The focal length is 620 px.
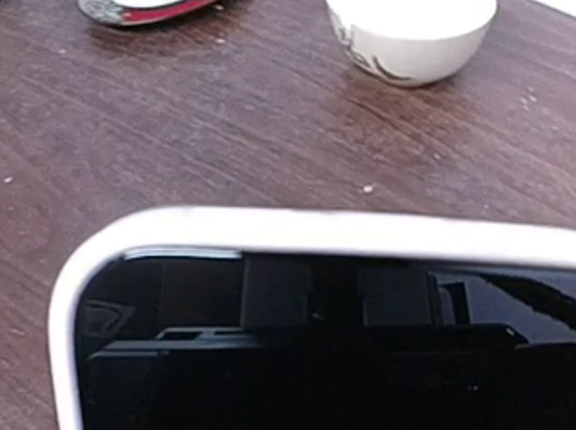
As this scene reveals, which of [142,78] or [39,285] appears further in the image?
[142,78]

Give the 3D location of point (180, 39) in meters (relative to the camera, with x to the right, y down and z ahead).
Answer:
(-0.090, -0.148, 0.500)

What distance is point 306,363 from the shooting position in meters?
0.066

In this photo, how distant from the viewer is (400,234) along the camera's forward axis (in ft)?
0.208

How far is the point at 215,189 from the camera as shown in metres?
0.386

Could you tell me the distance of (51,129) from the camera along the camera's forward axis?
44.1cm

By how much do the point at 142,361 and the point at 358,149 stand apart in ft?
1.130

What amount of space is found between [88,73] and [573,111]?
378 millimetres

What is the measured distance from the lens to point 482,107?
1.376 feet

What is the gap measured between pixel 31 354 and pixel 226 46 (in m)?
0.286

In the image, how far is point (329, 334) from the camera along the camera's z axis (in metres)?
0.065

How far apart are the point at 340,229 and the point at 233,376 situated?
0.066ft

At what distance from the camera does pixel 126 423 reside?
0.067 metres

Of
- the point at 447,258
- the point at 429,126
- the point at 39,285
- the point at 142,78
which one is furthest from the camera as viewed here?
the point at 142,78

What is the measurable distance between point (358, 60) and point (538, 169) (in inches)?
5.62

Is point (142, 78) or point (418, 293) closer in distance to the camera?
point (418, 293)

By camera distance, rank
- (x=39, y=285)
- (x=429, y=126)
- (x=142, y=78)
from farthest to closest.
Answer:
(x=142, y=78), (x=429, y=126), (x=39, y=285)

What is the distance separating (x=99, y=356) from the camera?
6.5 centimetres

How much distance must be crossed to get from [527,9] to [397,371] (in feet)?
1.718

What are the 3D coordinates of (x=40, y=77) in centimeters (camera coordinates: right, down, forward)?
(-20.9, -12.0, 48.9)

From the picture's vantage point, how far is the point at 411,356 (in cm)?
6.6

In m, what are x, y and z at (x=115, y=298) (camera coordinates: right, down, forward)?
(-0.019, 0.009, 0.065)
